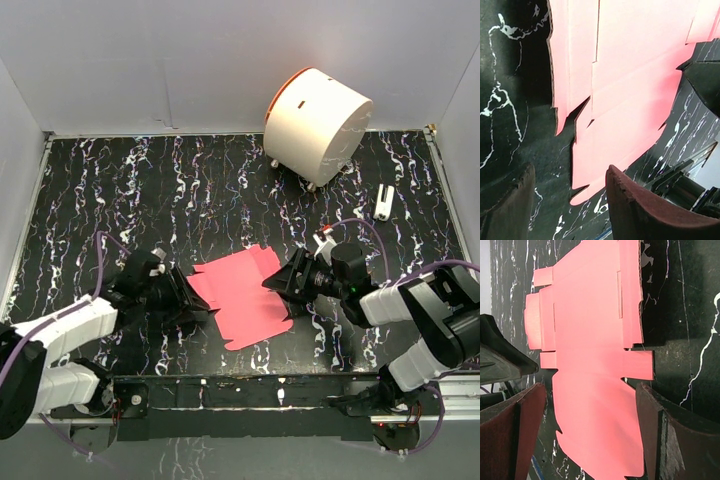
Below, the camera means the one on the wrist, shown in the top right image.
(1) Work out how far the gripper fingertips are from the sheet at (x=620, y=84). Answer in m. Answer in JSON.
Solution: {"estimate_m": 0.077}
